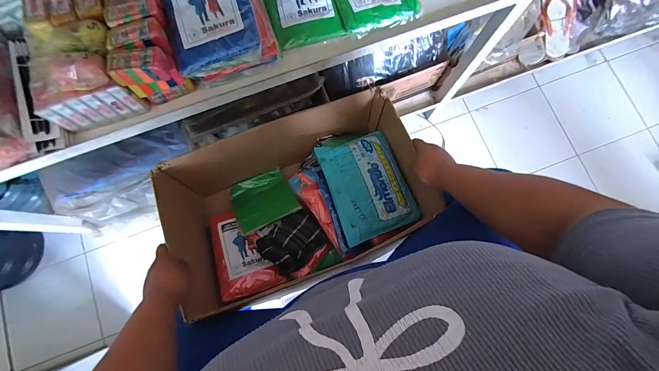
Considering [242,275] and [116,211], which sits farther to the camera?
[116,211]

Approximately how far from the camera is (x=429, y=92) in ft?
3.466

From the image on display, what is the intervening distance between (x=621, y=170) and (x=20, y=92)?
177.0cm

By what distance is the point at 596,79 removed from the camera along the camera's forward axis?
1.234 meters

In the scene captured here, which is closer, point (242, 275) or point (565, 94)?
point (242, 275)

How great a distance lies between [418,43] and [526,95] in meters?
0.637

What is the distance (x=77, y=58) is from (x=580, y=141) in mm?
1539

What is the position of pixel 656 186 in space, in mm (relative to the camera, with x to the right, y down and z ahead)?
(1254, 2, 1148)

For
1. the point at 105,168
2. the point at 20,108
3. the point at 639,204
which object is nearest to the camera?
the point at 20,108

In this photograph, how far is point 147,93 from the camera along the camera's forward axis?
0.505m

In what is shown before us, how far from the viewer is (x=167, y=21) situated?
493 mm

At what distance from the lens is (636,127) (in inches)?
46.79

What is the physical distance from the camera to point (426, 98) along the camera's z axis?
107.0 cm

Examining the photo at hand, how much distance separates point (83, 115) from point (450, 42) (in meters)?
0.950

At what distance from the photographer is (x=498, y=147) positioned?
3.803 feet

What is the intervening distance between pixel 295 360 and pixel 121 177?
905 mm

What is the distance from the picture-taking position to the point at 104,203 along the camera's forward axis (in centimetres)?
88.8

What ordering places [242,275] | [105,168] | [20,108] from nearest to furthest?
[20,108]
[242,275]
[105,168]

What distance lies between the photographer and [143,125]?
1.705 ft

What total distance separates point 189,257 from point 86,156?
0.503 m

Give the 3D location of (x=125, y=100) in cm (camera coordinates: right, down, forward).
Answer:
(-33.8, -14.1, 49.7)

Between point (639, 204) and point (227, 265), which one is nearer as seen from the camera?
point (227, 265)

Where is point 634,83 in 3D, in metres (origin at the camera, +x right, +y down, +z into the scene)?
(1.269, -0.424, 1.245)
